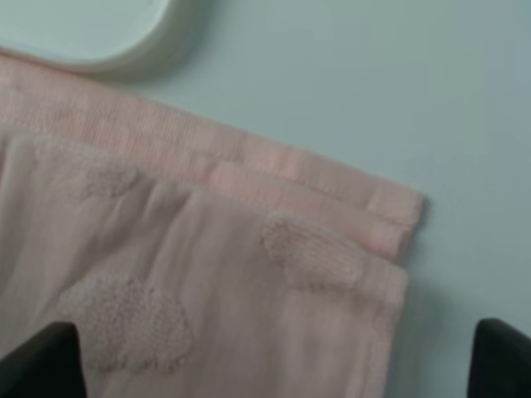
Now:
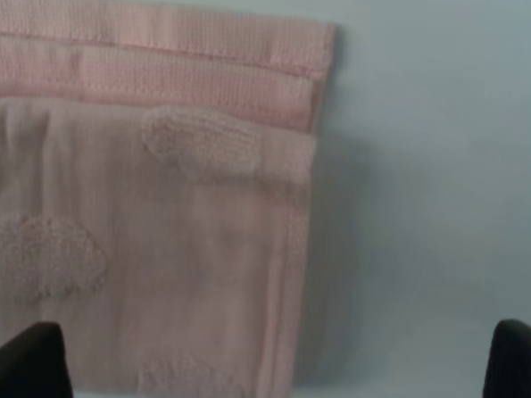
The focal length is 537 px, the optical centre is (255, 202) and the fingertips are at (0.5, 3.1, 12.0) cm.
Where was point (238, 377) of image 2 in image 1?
out of view
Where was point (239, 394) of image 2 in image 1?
out of view
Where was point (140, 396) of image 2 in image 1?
out of view
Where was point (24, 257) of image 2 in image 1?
[116, 319]
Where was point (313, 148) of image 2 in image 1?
[407, 277]
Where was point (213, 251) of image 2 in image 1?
[294, 357]
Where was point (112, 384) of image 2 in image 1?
out of view
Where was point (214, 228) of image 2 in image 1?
[300, 334]
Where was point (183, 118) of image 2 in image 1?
[302, 223]
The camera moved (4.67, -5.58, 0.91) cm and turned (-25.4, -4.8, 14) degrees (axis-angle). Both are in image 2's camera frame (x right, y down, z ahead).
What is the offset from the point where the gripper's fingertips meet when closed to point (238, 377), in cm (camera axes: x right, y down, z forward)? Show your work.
Same point in image 1: out of view, so can't triangulate
Depth by eye ~ 18.3 cm
Right of the camera = (x - centre x) * depth / focal length = (238 - 255) * 18.3 / 537 = -0.6 cm
Down from the camera = (y - centre y) * depth / focal length = (377 - 202) * 18.3 / 537 = 6.0 cm
From the fingertips = (right, down, depth) - fingertips = (-0.6, 6.0, 18.3) - (0.5, 3.1, 12.0) = (-1.1, 2.9, 6.3) cm
If I closed now, would that point be between the fingertips? no
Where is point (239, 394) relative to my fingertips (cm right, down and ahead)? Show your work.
Same point in image 1: out of view, so can't triangulate
Depth by eye ~ 18.5 cm
Right of the camera = (x - centre x) * depth / focal length = (239 - 255) * 18.5 / 537 = -0.6 cm
Down from the camera = (y - centre y) * depth / focal length = (394 - 202) * 18.5 / 537 = 6.6 cm
From the fingertips = (right, down, depth) - fingertips = (-0.6, 6.6, 18.5) - (0.5, 3.1, 12.0) = (-1.1, 3.5, 6.5) cm
If I closed now, would that point be between the fingertips? no
